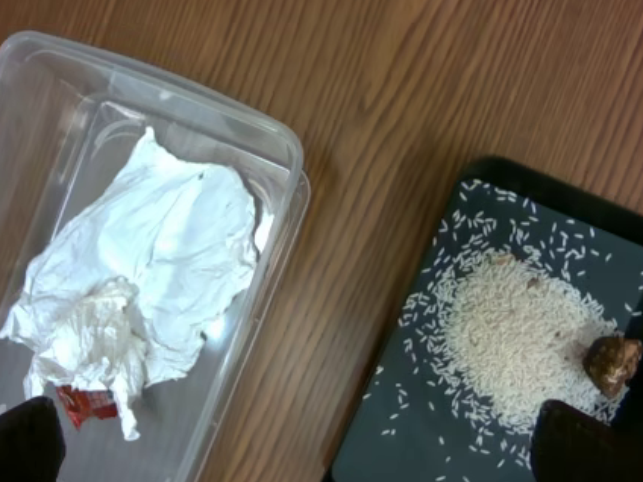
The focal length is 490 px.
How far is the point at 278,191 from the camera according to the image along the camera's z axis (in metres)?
0.358

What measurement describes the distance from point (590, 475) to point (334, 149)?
0.310m

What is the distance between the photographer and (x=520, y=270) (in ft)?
1.177

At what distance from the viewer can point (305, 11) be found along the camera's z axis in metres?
0.368

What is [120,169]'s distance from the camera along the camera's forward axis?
1.205 ft

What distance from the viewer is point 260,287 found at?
0.357m

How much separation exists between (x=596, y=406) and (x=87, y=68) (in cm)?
41.0

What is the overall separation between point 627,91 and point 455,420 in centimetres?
26.5

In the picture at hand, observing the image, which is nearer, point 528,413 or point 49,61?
point 49,61

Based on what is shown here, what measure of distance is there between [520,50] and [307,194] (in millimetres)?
186

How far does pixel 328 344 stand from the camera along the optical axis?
0.369m

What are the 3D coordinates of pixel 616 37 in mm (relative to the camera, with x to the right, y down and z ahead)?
(209, -145, 360)

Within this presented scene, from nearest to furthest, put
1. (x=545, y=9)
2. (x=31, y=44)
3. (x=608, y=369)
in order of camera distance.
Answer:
(x=31, y=44)
(x=608, y=369)
(x=545, y=9)

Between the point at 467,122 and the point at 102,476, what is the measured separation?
1.278ft

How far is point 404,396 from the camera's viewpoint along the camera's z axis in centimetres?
36.3

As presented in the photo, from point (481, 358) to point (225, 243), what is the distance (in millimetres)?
203

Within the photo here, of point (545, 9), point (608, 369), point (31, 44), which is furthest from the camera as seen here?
point (545, 9)

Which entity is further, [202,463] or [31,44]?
[202,463]

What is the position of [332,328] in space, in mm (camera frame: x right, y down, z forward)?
(8, 65, 369)

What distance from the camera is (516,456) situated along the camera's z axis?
0.360 metres

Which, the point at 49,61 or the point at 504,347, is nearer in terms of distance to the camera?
the point at 49,61

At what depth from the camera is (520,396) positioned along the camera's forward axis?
359 millimetres

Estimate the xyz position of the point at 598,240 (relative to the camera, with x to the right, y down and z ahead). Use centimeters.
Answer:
(19.5, 0.0, 35.6)
